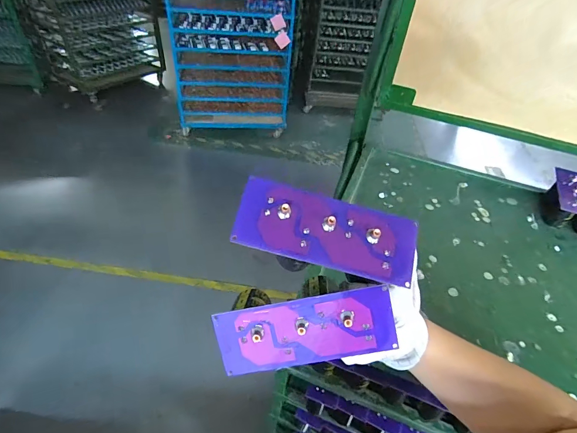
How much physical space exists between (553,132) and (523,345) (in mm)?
455

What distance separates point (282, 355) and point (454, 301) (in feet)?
1.21

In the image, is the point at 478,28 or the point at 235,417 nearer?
the point at 478,28

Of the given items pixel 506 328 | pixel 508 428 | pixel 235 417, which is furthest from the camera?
pixel 235 417

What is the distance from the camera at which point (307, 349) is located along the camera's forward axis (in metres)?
0.27

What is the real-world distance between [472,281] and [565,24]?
45.6 centimetres

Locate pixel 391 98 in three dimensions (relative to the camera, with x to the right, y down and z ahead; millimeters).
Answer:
(229, -260, 743)

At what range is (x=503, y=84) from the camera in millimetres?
662

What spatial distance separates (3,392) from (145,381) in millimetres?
550

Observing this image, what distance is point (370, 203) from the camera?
0.69 m

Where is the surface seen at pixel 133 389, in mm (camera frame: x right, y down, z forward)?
(-672, 749, 1464)

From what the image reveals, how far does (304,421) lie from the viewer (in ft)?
2.16

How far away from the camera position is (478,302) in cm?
52.4

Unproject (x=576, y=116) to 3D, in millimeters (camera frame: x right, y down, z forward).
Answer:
(559, -195, 649)

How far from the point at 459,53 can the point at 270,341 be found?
646 millimetres

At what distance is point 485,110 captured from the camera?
0.71 m

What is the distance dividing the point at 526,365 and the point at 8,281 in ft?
7.14

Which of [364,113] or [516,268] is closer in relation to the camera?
[516,268]

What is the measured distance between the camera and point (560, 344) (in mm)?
487

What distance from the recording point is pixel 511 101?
677mm

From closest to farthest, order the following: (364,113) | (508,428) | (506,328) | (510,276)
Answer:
(508,428)
(506,328)
(510,276)
(364,113)

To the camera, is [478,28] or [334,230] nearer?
[334,230]

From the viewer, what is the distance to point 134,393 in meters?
1.44
